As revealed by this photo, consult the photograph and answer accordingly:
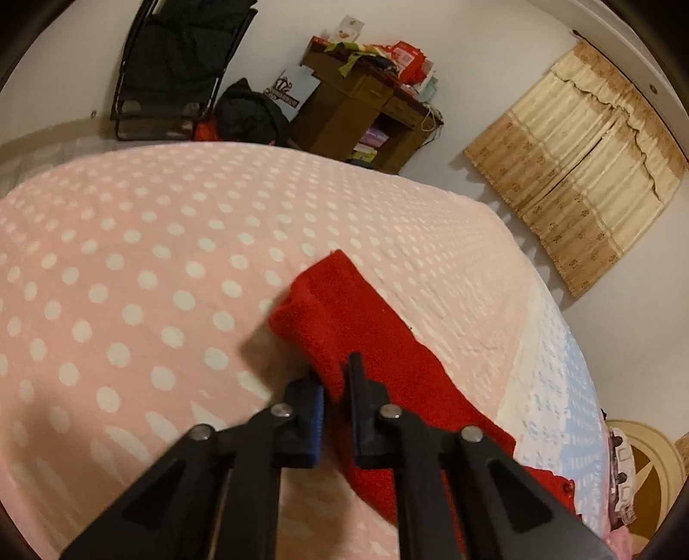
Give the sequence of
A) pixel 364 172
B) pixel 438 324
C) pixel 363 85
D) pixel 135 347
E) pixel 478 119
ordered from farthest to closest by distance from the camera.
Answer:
pixel 478 119 → pixel 363 85 → pixel 364 172 → pixel 438 324 → pixel 135 347

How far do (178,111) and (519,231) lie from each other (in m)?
2.48

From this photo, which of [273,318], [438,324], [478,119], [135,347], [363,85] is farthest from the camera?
[478,119]

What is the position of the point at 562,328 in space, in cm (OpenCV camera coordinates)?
(79.1, 11.6, 66.8)

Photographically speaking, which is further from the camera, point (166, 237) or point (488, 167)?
point (488, 167)

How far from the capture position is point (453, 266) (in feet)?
1.04

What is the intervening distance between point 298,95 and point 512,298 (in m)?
1.64

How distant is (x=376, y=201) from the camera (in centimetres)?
29.1

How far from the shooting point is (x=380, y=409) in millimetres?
78

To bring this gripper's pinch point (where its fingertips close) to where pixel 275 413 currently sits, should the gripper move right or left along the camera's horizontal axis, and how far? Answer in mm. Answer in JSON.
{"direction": "left", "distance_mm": 19}

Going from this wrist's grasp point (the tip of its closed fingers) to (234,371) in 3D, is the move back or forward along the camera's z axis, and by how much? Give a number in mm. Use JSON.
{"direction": "back", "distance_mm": 31}

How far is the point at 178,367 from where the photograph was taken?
8.6 cm

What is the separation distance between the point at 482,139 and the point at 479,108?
0.32 meters

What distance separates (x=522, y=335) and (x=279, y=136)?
5.079 ft

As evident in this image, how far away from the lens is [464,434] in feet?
0.21

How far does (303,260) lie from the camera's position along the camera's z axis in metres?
0.16

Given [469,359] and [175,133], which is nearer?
[469,359]

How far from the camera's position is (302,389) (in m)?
0.09

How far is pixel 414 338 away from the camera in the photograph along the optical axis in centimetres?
16.7

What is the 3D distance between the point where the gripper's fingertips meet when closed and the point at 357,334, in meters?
0.02

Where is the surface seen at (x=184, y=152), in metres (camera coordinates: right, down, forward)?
(-0.126, -0.118, 0.169)

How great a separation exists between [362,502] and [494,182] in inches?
88.53

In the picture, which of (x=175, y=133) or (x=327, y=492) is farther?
(x=175, y=133)

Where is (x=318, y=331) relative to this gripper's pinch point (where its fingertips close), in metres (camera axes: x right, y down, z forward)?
(-0.007, -0.019, -0.016)

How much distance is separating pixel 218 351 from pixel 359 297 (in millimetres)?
89

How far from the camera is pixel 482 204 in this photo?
994mm

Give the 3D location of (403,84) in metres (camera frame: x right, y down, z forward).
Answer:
(0.483, -1.517, 1.411)
